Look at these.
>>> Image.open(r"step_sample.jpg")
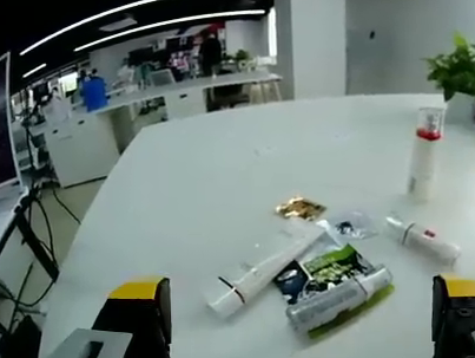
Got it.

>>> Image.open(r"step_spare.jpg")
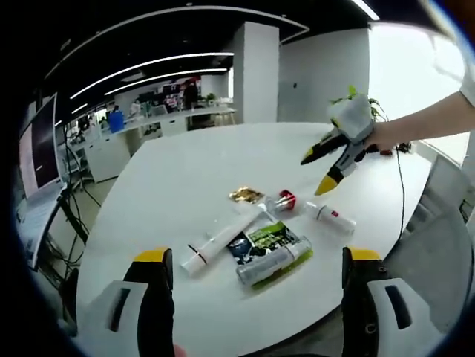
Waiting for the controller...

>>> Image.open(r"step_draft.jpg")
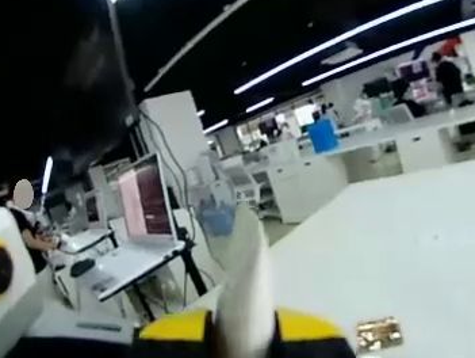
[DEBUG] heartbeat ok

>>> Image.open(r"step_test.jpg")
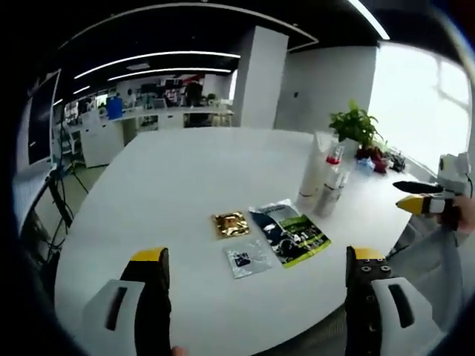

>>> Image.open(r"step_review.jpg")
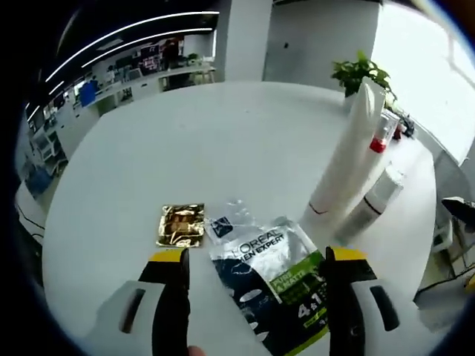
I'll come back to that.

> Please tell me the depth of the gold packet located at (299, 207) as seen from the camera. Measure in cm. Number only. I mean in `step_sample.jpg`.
41.7
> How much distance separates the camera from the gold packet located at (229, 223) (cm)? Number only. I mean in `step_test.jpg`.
30.3
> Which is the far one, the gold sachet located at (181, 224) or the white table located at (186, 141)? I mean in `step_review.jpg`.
white table
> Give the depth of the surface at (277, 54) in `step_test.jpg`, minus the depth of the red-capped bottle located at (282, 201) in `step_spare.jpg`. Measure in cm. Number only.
184.1
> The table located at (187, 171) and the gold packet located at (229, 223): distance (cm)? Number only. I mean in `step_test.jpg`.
26.0
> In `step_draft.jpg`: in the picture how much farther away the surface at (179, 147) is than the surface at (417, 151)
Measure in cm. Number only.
282.5
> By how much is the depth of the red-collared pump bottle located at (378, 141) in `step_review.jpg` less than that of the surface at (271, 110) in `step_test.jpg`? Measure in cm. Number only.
268.0
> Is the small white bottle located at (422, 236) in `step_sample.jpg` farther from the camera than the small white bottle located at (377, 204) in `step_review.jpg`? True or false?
true
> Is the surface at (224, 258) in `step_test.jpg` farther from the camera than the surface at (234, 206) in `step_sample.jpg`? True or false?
false
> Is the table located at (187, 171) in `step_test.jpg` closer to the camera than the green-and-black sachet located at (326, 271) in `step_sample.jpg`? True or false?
false
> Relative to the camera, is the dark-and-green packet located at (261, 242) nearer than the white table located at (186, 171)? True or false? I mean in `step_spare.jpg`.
true
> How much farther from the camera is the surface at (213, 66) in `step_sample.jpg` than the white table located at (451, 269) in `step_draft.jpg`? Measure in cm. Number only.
326.3
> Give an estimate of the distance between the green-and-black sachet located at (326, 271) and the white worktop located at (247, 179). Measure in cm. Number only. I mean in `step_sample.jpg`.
29.6
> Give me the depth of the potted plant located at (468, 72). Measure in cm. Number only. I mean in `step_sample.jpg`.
57.5
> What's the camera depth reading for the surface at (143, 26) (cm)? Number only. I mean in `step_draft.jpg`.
283.7
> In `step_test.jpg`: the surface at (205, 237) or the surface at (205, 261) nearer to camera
surface at (205, 261)
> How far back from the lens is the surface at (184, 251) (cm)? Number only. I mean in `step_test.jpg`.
22.8
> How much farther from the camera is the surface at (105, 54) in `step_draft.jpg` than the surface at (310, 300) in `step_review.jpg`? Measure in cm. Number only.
39.9
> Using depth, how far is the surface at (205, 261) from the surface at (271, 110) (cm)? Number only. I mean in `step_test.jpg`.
304.1
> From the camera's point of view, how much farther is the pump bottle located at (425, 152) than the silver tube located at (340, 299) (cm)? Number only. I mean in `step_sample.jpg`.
10.1
